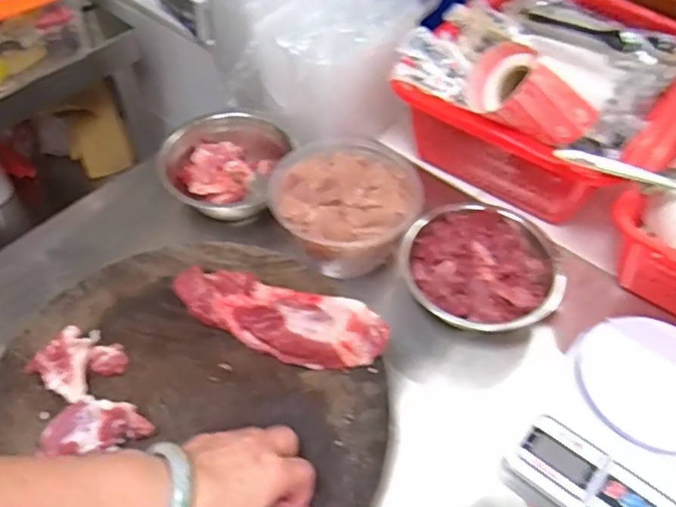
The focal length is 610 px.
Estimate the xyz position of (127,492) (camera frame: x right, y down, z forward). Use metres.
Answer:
(-0.116, 0.131, 0.335)

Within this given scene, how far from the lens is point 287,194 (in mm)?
591

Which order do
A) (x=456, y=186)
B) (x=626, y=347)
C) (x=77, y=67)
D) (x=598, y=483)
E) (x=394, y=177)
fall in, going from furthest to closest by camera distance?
1. (x=77, y=67)
2. (x=456, y=186)
3. (x=394, y=177)
4. (x=626, y=347)
5. (x=598, y=483)

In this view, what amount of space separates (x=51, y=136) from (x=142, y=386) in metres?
0.80

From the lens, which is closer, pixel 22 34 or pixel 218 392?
pixel 218 392

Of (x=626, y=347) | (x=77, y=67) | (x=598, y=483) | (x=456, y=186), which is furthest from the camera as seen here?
(x=77, y=67)

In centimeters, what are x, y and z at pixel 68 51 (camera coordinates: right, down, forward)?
(-37.6, -28.1, 84.8)

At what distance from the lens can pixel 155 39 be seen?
92.5 centimetres

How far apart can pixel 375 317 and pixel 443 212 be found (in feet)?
0.51

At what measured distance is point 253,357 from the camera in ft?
1.71

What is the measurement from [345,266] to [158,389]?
0.22m

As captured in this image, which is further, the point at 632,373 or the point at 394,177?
the point at 394,177

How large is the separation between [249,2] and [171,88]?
38.3 cm

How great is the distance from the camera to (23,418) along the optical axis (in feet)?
1.59

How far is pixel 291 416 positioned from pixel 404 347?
0.463 feet

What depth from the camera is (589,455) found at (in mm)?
485

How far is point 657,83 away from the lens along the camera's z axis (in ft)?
2.19

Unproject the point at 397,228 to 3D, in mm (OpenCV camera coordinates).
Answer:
(56, -24, 569)

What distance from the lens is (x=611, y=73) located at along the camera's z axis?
61.9 centimetres

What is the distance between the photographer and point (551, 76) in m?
0.53

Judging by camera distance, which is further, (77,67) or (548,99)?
(77,67)

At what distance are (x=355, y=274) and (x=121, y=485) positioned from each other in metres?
0.33

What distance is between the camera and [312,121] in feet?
2.13
